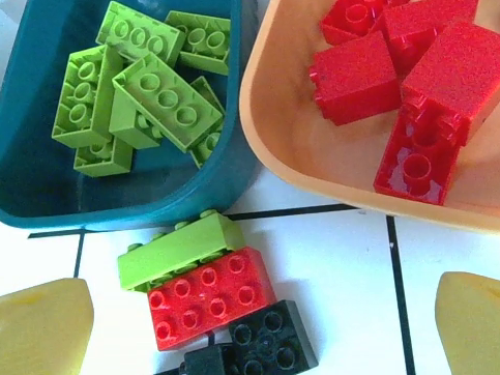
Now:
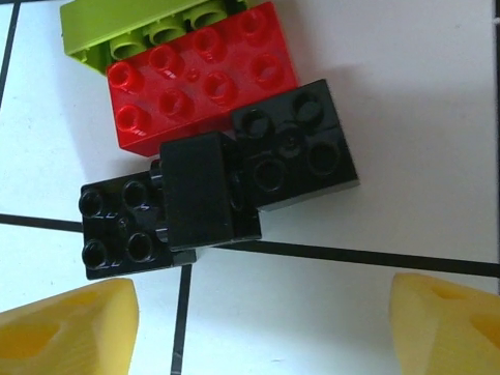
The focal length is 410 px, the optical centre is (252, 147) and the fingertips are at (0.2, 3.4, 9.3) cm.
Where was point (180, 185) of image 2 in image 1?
out of view
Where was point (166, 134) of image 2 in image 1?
[188, 339]
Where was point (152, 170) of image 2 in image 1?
[181, 369]
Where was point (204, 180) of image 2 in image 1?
out of view
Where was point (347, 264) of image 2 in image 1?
out of view
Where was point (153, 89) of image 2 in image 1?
[178, 310]
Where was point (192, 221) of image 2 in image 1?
out of view
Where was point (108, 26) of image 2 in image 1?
[148, 271]
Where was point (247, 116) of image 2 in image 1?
[238, 329]
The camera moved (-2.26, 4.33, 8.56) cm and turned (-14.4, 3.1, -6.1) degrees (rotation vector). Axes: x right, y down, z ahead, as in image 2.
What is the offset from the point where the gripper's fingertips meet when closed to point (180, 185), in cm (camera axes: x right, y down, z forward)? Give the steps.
In image 1: out of view, so can't triangulate
Depth ≈ 11.5 cm
Right of the camera = (x − centre x) × depth ÷ focal length = (180 − 252) × 11.5 ÷ 410 = -2.0 cm
Down from the camera = (y − centre y) × depth ÷ focal length = (185 − 147) × 11.5 ÷ 410 = 1.1 cm
From the fingertips = (right, down, depth) − fingertips = (-2.0, 1.1, 11.5) − (0.2, 3.4, 9.3) = (-2.2, -2.3, 2.2) cm
Is that point where the fingertips would close? no
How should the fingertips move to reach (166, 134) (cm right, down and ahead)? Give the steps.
In image 1: (188, 339)
Lens distortion: small
Corrected for the turn = (188, 339) rotated by (14.4, -3.1, 6.1) degrees = (157, 218)
Disparity in y = 218 − 134 = 84 px
Pixels from centre = 218 − 147 = 71 px
Depth = (focal length × move down − pixels from centre × move ahead) ÷ disparity = (410 × 4.33 − 71 × 8.56) ÷ 84 = (1775.3 − 607.76) ÷ 84 = 1167.54 ÷ 84 = 13.9 cm
Right of the camera = (x − centre x) × depth ÷ focal length = (166 − 252) × 13.9 ÷ 410 = -2.9 cm
Down from the camera = (y − centre y) × depth ÷ focal length = (134 − 147) × 13.9 ÷ 410 = -0.4 cm
From the fingertips = (right, down, depth) − fingertips = (-2.9, -0.4, 13.9) − (0.2, 3.4, 9.3) = (-3.1, -3.8, 4.6) cm
Is that point where the fingertips would close? no
